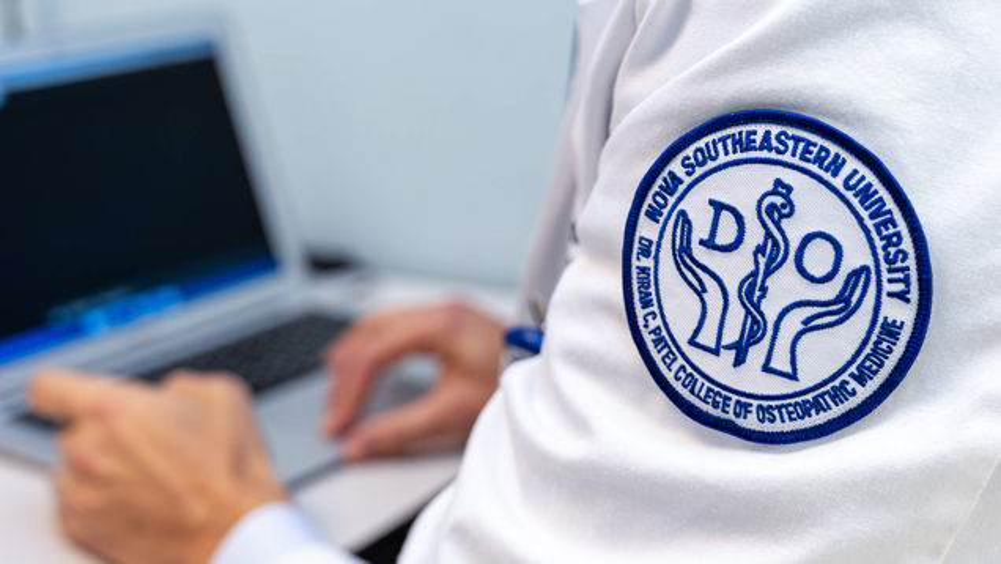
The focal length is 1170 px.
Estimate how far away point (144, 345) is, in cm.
73.5
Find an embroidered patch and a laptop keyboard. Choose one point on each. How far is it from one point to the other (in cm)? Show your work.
Embroidered patch: pixel (775, 278), depth ≈ 36.7 cm
Laptop keyboard: pixel (257, 355), depth ≈ 71.5 cm
Gap across the image ≈ 23.9 cm
Depth gap = 71.5 - 36.7 = 34.8 cm
Distance = √(gap across the image² + depth gap²) = √(23.9² + 34.8²) = 42.2 cm
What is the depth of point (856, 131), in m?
0.361
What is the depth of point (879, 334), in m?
0.359
